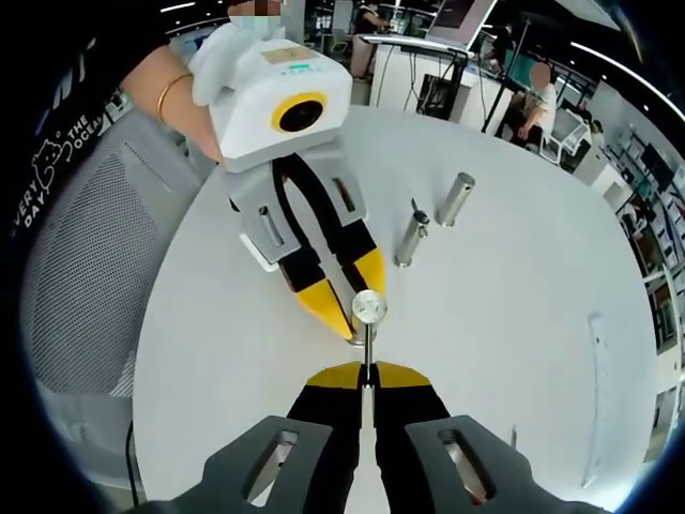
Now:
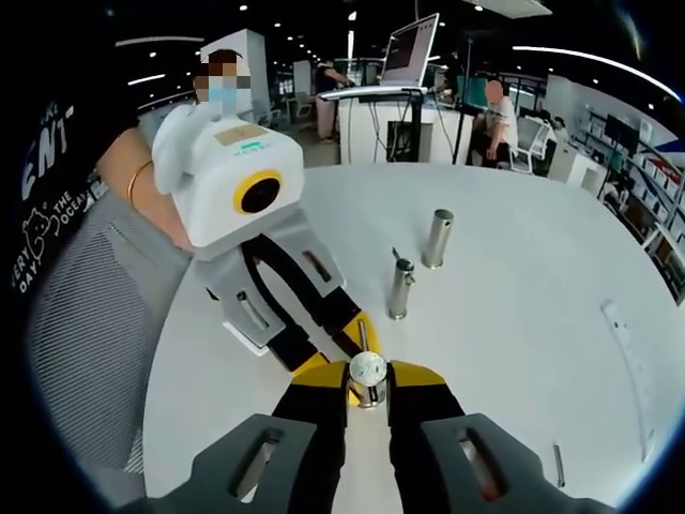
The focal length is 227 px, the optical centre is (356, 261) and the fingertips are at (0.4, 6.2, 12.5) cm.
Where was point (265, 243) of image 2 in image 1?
[297, 163]
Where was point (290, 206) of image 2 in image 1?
[329, 131]
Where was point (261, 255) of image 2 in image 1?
[290, 174]
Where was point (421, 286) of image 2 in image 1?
[429, 241]
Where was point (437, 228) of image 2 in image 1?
[456, 190]
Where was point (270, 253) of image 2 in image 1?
[299, 173]
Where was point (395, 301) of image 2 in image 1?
[404, 249]
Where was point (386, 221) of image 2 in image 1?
[409, 170]
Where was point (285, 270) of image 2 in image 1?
[311, 192]
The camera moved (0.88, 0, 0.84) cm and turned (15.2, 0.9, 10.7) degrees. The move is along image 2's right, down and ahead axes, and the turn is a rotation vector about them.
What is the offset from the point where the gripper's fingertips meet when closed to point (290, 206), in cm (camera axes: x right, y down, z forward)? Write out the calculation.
In image 1: (329, 131)
Lens distortion: too large to triangulate
Estimated depth ≈ 13.3 cm
Right of the camera ≈ -4.1 cm
Down from the camera ≈ -3.4 cm
From the fingertips = (right, down, depth) - fingertips = (-4.1, -3.4, 13.3) - (0.4, 6.2, 12.5) = (-4.5, -9.6, 0.8) cm
If I closed now, would that point be between the fingertips? no
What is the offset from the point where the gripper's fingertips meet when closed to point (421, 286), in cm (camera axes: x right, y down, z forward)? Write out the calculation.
In image 1: (429, 241)
Lens distortion: small
Without the rotation = (429, 241) rotated by (-15.2, -0.9, -10.7) degrees = (426, 288)
Disparity in x = 426 - 421 = 5 px, too small to triangulate
Estimated depth ≈ 22.4 cm
Right of the camera ≈ 6.6 cm
Down from the camera ≈ 2.5 cm
From the fingertips = (right, down, depth) - fingertips = (6.6, 2.5, 22.4) - (0.4, 6.2, 12.5) = (6.2, -3.7, 9.9) cm
If I closed now, would that point be between the fingertips? no
